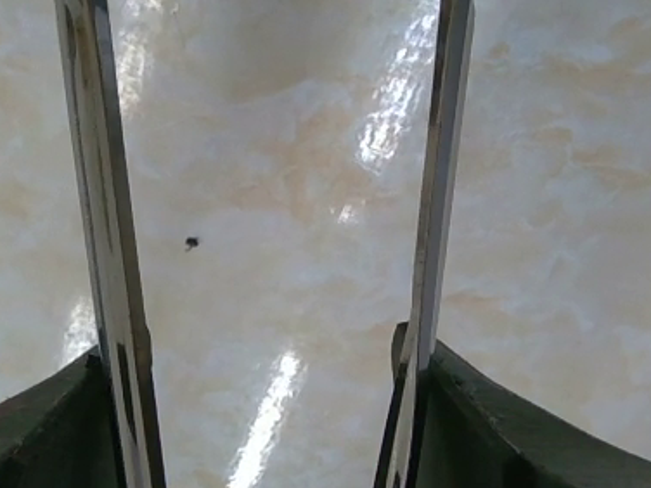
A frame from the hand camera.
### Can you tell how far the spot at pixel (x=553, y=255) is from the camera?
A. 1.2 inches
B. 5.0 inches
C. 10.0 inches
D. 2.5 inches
C

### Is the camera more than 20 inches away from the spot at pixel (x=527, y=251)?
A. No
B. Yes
A

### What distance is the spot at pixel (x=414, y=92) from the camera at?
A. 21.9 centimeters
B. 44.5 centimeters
A

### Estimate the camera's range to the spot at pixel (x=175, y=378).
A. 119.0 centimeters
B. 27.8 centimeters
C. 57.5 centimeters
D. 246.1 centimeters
B

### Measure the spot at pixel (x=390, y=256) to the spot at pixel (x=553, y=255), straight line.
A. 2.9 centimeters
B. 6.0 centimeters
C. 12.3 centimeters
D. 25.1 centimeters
B

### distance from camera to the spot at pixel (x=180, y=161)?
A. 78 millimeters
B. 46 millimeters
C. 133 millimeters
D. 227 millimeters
D

